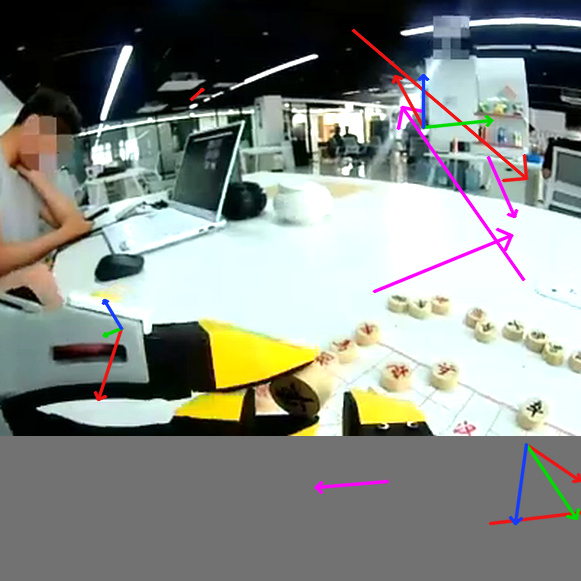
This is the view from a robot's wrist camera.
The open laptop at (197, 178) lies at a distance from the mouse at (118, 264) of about 39.3 cm.
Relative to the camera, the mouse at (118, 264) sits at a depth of 47.1 cm.
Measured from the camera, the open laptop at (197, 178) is 81.5 cm away.
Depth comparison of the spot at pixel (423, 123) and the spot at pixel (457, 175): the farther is the spot at pixel (423, 123).
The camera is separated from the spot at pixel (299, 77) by 563.0 cm.
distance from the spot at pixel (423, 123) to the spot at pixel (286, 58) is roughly 266.6 cm
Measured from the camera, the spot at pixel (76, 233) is 73.1 cm away.
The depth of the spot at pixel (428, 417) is 17.6 cm.
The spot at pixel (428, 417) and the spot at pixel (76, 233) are 92.2 cm apart.
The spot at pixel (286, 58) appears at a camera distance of 478.7 cm.
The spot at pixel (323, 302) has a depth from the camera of 36.4 cm.
